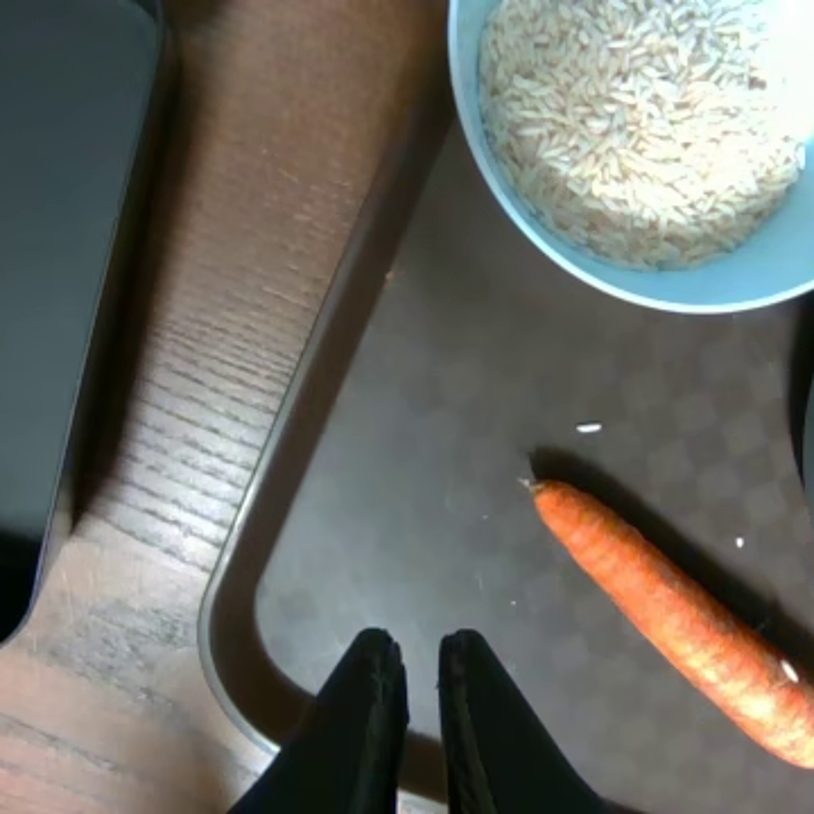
Input: In the wrist cam view, is the carrot at <785, 713> up or down from where the gripper points, and by how much?
Output: 10.5 centimetres down.
Input: 4 centimetres forward along the gripper axis — would that still leave it short of the carrot at <785, 713>? True or false?
Output: True.
Input: distance from camera to the brown serving tray at <475, 353>?
Output: 21.6 centimetres.
Input: In the left-right direction, how far is the brown serving tray at <475, 353> from the fingers?
Output: 1.9 centimetres right.
Input: How far left/right must the TCP travel to sit in line with the carrot at <785, 713>?
Output: 11.2 centimetres right.
